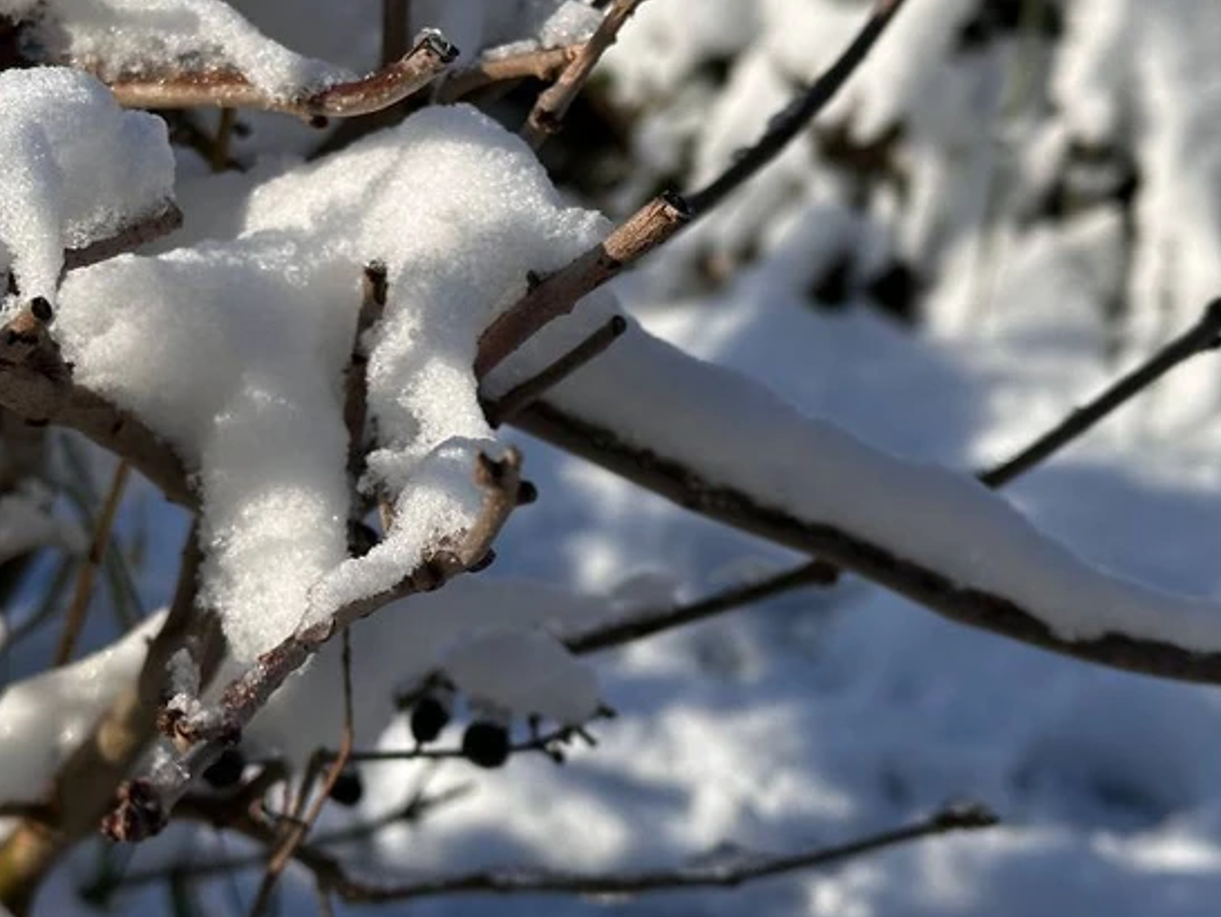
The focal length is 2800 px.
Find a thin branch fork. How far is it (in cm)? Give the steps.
Pixel: (640, 880)
Opposite edges: (311, 873), (996, 819)
Span in pixels = sqrt((996 - 311)**2 + (873 - 819)**2) = 687 px
Actual span ~ 13.8 cm
Depth = focal length * actual span / span in pixels = 2800 * 13.8 / 687 = 56.2 cm
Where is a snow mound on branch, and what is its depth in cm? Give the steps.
Pixel: (303, 350)
Opposite edges: (209, 587), (490, 126)
Span in pixels = sqrt((490 - 209)**2 + (587 - 126)**2) = 540 px
Actual span ~ 8.0 cm
Depth = focal length * actual span / span in pixels = 2800 * 8.0 / 540 = 41.5 cm
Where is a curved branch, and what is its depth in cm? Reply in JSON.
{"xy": [985, 555], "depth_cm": 48.5}
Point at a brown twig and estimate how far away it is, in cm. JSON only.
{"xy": [1038, 631], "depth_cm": 48.4}
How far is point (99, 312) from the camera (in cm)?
41.7
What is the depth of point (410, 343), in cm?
40.8
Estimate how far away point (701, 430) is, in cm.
47.6
